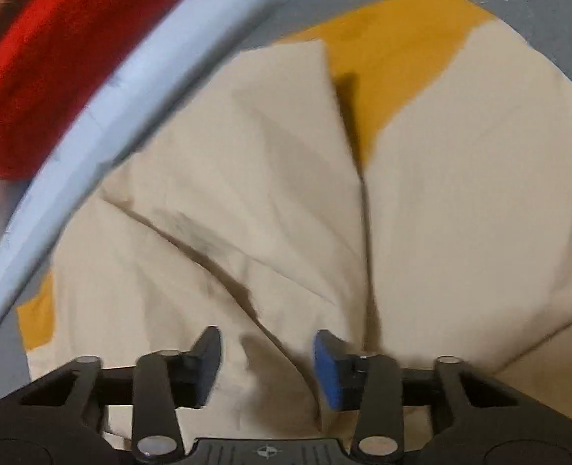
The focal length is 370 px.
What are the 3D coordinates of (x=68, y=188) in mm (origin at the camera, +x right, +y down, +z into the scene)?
(-336, -73, 507)

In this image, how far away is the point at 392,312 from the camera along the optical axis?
0.180 meters

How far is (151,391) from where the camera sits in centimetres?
7.4

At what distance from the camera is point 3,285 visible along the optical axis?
550 mm

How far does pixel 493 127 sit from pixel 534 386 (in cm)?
14.1

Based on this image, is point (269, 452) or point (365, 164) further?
point (365, 164)

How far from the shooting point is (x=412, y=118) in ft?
0.724

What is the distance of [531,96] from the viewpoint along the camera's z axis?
174 mm

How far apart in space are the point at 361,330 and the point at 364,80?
179 mm

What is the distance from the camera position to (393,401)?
7.2 cm

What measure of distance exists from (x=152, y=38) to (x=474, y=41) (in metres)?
0.465

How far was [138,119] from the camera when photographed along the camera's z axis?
1.533 ft

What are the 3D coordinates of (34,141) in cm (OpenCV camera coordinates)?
(-48.0, -18.2, 58.4)

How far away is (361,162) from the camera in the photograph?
0.228 meters

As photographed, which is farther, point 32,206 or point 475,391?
point 32,206

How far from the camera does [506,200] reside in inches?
6.61

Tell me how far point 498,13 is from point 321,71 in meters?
0.164

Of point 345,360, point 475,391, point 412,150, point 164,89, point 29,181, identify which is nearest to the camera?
point 475,391

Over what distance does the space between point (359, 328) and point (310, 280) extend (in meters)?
0.033

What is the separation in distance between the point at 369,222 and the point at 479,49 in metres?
0.146

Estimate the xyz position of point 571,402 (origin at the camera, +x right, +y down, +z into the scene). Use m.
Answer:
(0.123, 0.069, 0.112)

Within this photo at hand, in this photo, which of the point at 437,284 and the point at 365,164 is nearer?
the point at 437,284

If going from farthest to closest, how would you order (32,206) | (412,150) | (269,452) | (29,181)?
(29,181) > (32,206) > (412,150) > (269,452)
